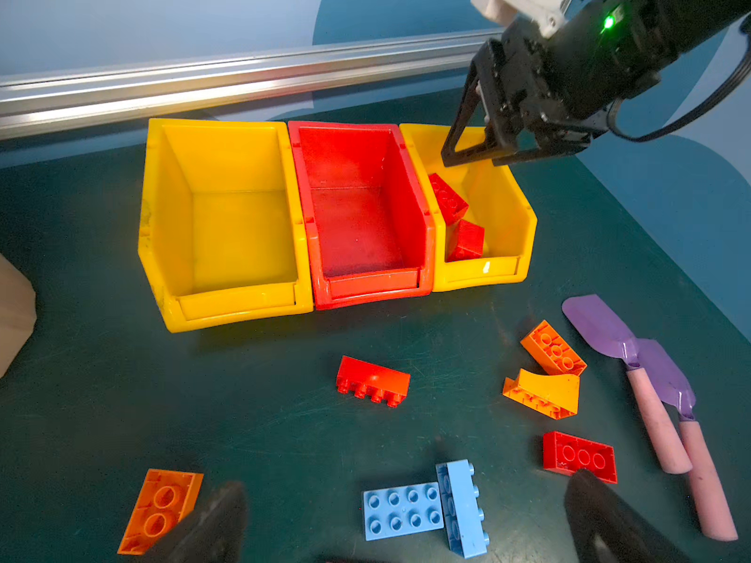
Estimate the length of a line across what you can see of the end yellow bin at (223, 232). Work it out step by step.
Actual span: about 18.2 cm
Opposite edges: (203, 121), (233, 321)
Span in the image = sqrt((233 - 203)^2 + (321 - 121)^2) = 202 px
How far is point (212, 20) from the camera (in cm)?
31.8
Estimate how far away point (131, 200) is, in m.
0.336
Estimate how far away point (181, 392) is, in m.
0.271
